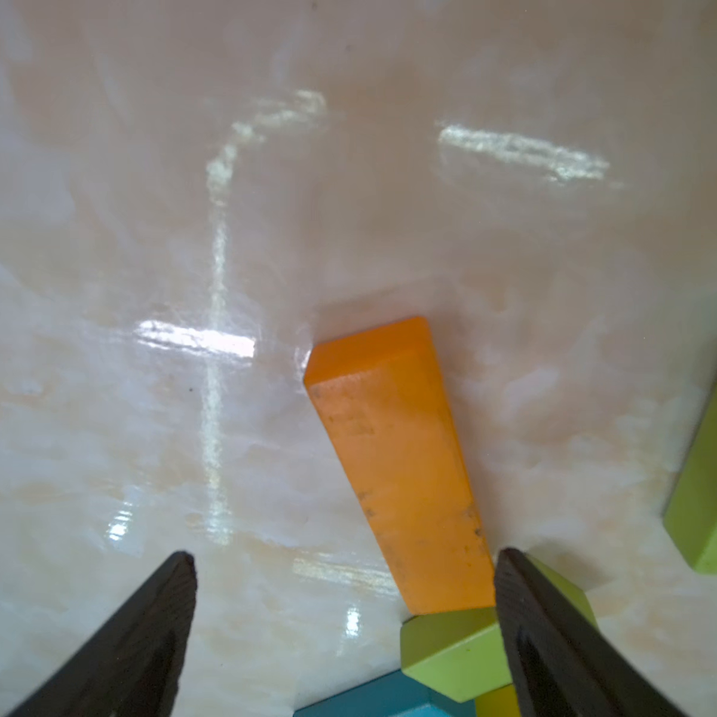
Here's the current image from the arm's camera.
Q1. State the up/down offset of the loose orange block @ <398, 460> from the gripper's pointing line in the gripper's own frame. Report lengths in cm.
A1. 2.4 centimetres up

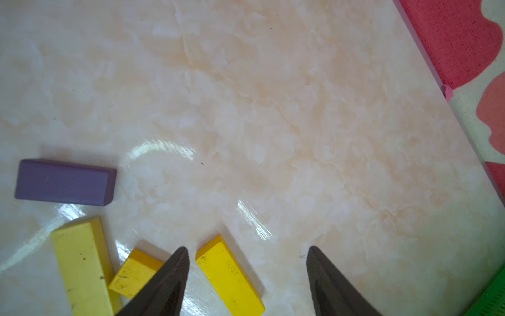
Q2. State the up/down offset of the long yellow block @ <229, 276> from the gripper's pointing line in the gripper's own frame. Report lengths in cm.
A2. 9.0 centimetres down

